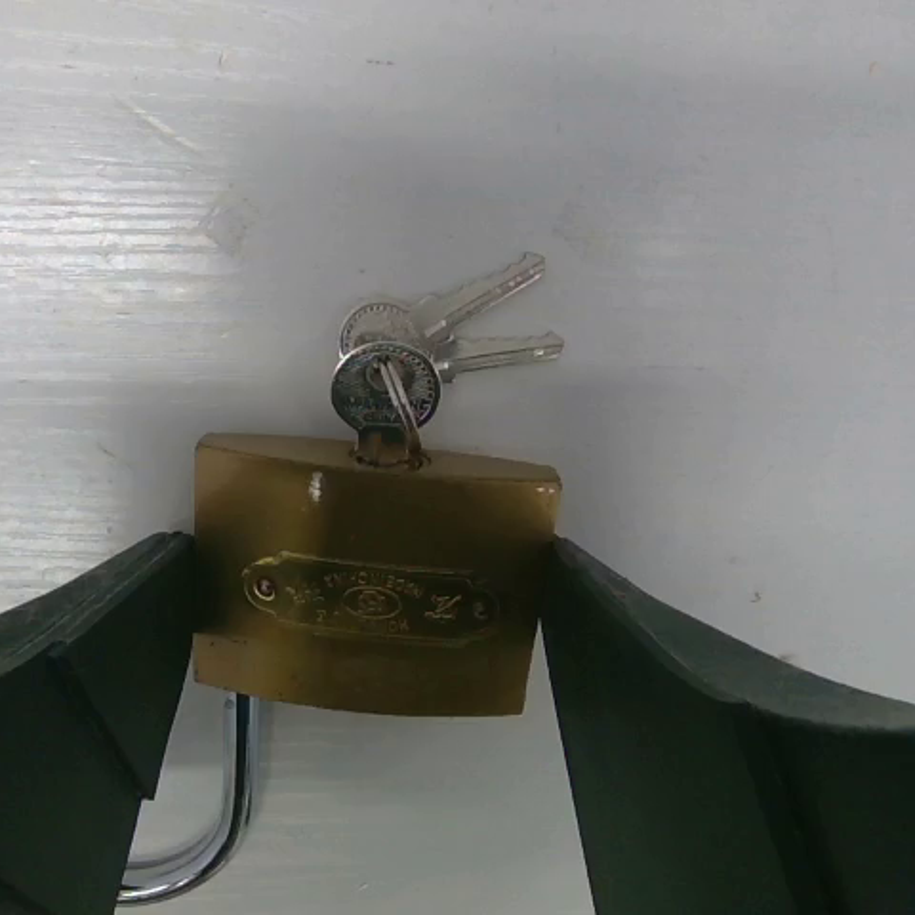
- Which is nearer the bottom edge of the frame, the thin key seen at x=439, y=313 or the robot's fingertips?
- the robot's fingertips
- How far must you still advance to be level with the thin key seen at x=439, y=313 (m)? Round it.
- about 0.03 meters
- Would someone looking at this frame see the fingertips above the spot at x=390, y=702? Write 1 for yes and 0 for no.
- 1
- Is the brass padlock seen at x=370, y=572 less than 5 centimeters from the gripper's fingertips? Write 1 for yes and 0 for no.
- 1
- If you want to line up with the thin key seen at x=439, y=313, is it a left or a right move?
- right
